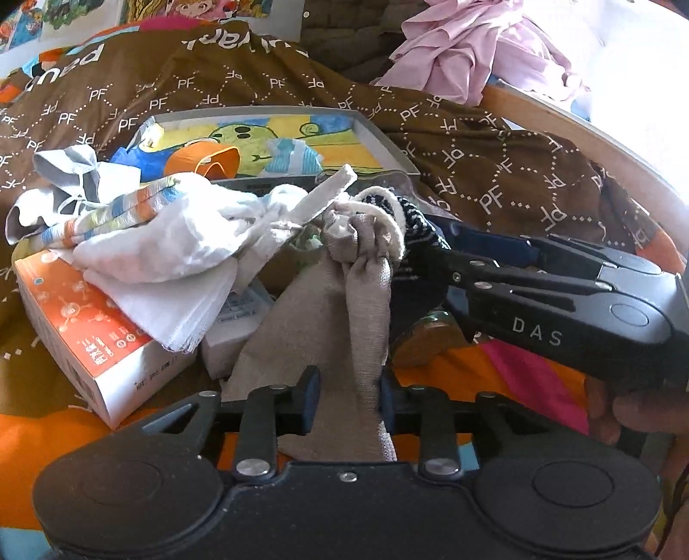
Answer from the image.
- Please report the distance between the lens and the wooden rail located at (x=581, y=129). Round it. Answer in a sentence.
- The wooden rail located at (x=581, y=129) appears at a camera distance of 35 centimetres.
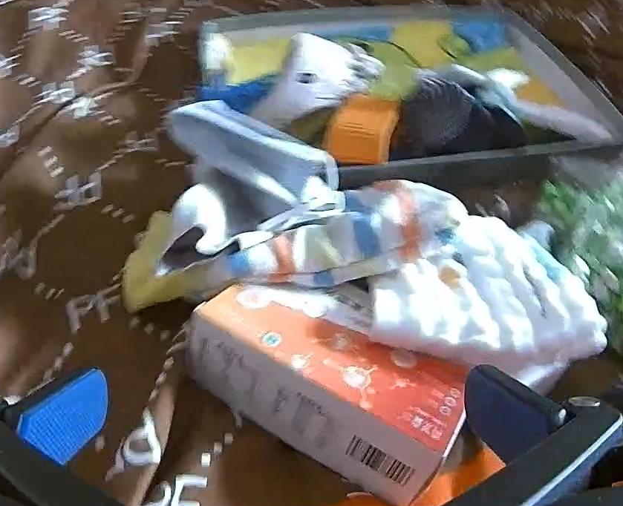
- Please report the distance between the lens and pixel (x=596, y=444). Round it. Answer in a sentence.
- Pixel (x=596, y=444) appears at a camera distance of 7 centimetres.
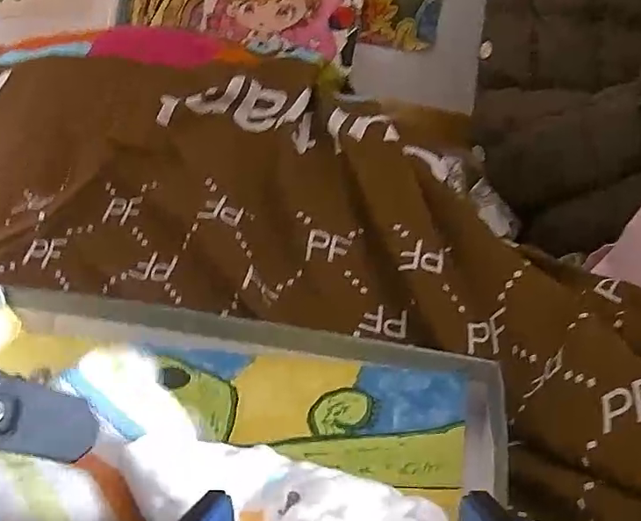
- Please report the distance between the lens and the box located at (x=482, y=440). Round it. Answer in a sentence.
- The box located at (x=482, y=440) appears at a camera distance of 31 centimetres.
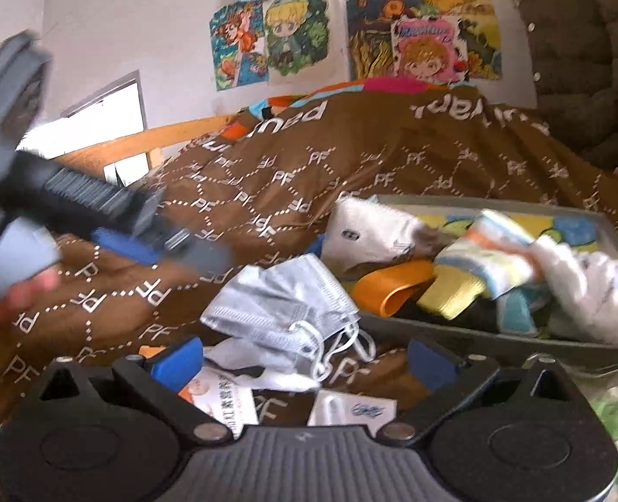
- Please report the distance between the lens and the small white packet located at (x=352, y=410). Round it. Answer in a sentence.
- The small white packet located at (x=352, y=410) appears at a camera distance of 18 centimetres.
